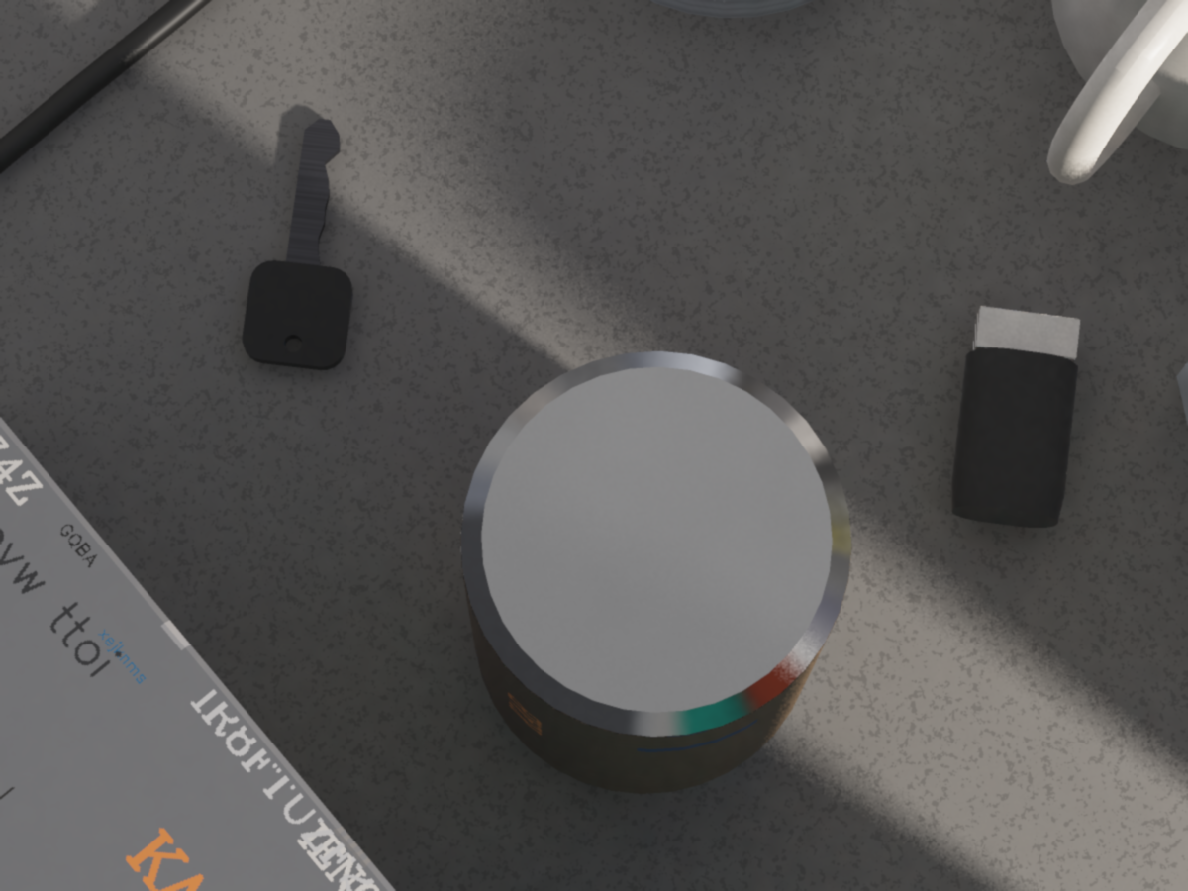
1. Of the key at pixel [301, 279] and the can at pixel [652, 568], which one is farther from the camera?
The key.
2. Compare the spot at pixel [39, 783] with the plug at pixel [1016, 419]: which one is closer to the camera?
The spot at pixel [39, 783].
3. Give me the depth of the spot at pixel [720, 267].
30.9 inches.
